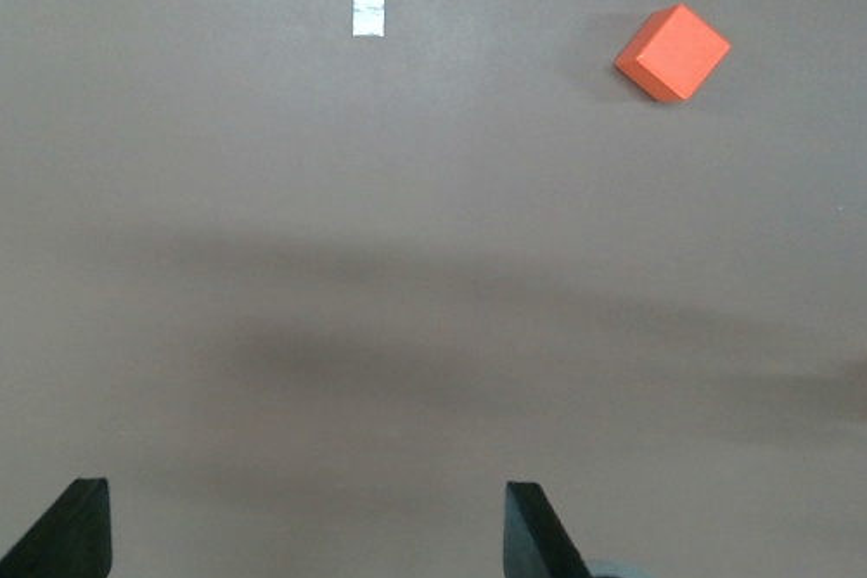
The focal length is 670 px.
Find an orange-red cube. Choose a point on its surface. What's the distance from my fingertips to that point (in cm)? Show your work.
Where the fingertips would meet: at (309, 496), depth ≈ 16.4 cm
Orange-red cube: at (675, 49), depth ≈ 47.3 cm
Ahead = object depth - fingertip depth = 47.3 - 16.4 = 30.9 cm
Right of the fingertips ≈ 24.0 cm
Down from the fingertips ≈ -20.0 cm
Total distance = √(ahead² + right² + down²) = √(30.9² + 24.0² + (-20.0)²) = 43.9 cm
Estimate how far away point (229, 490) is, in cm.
60.4
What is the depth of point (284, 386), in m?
0.582
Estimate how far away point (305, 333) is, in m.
0.571
